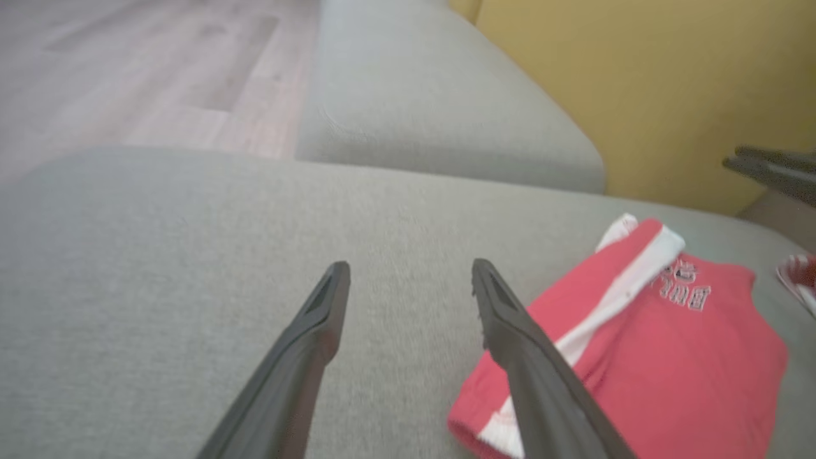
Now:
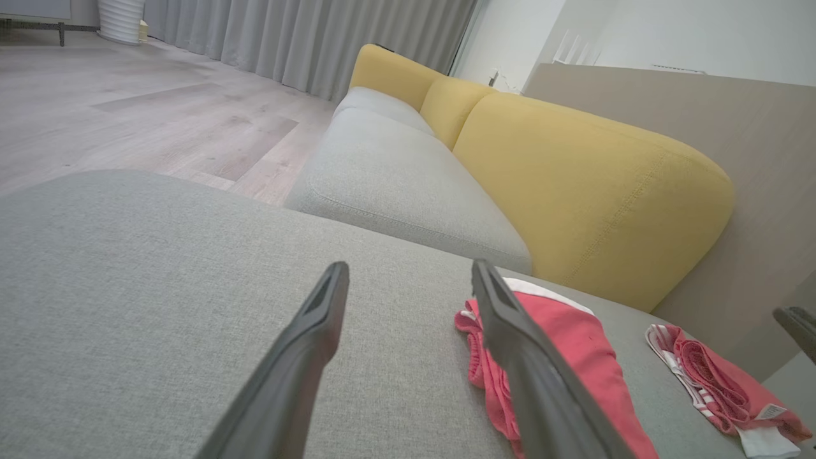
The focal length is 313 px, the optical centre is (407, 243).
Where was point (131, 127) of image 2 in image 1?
[95, 66]
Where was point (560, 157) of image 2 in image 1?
[642, 23]
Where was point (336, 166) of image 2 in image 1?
[351, 80]
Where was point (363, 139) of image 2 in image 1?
[373, 33]
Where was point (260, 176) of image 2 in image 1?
[255, 99]
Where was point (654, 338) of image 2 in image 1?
[785, 270]
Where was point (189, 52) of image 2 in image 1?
out of view
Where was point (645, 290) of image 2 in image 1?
[742, 192]
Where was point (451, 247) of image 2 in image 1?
[513, 170]
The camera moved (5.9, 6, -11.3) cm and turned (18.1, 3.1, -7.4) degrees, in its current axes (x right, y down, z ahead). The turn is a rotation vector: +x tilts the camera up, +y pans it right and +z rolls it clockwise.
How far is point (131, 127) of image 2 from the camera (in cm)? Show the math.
In image 1: (95, 66)
Lens distortion: too large to triangulate
Estimated depth ≈ 122.5 cm
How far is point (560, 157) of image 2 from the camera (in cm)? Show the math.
In image 1: (642, 23)
Lens distortion: too large to triangulate
Estimated depth ≈ 81.2 cm
